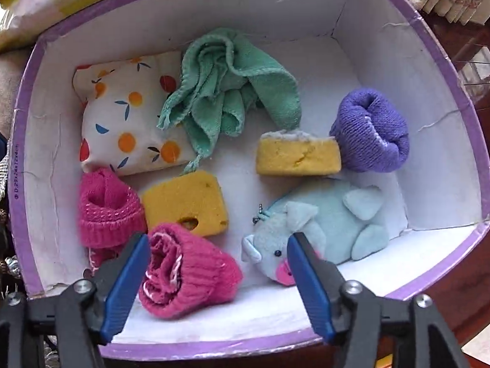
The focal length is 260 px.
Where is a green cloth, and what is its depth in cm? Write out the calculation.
Position in the image: (228, 77)
Edge pixels: (159, 118), (283, 67)
Size in the image = sqrt((283 - 159)^2 + (118 - 67)^2) = 134 px
Physical size ≈ 10.6 cm
Depth = focal length * physical size / size in the image = 260 * 10.6 / 134 = 20.6 cm
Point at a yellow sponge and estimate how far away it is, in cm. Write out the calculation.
Position in the image: (188, 201)
Edge pixels: (146, 220), (222, 197)
Size in the image = sqrt((222 - 146)^2 + (220 - 197)^2) = 79 px
Physical size ≈ 6.7 cm
Depth = focal length * physical size / size in the image = 260 * 6.7 / 79 = 22.1 cm
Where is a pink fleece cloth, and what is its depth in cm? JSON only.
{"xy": [188, 274], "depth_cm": 14.9}
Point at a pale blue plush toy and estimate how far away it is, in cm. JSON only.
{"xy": [333, 212], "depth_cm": 18.7}
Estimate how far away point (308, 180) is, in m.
0.198
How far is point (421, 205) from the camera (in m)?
0.181
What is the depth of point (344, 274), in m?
0.169
